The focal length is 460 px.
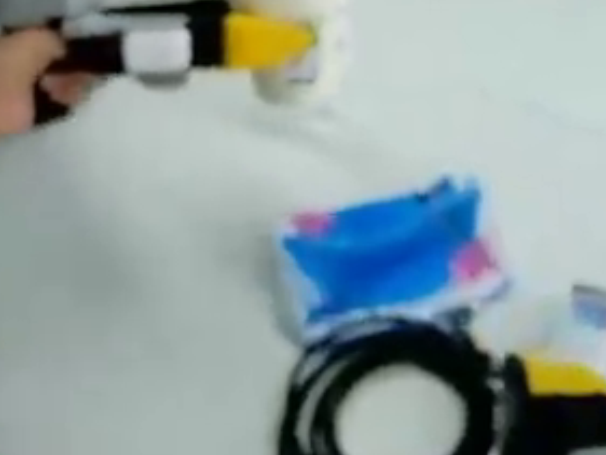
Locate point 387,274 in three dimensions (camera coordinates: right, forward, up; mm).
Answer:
(51, 272, -29)

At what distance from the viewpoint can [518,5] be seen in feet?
2.036

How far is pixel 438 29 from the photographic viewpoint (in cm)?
57.7

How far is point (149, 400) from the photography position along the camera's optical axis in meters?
0.239

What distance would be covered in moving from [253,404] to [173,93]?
1.388 feet

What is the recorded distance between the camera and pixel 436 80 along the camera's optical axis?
46.7cm

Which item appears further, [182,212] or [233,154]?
[233,154]

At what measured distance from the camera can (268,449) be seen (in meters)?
0.213

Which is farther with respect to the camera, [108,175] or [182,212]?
[108,175]

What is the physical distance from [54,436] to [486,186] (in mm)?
338

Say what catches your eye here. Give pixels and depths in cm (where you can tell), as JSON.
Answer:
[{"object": "cup", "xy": [324, 3], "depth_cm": 22.3}, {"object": "blue tissue packet", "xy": [384, 255], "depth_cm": 26.9}, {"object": "black cable coil", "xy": [384, 417]}]

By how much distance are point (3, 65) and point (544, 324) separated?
1.101 feet

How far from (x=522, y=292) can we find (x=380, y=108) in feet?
0.807

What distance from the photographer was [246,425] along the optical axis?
224 millimetres

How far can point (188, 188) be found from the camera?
38.4 centimetres

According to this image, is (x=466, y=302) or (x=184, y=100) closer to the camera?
(x=466, y=302)

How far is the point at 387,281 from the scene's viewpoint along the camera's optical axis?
0.271 meters

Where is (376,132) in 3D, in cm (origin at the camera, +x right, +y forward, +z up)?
(6.8, 40.7, 8.4)
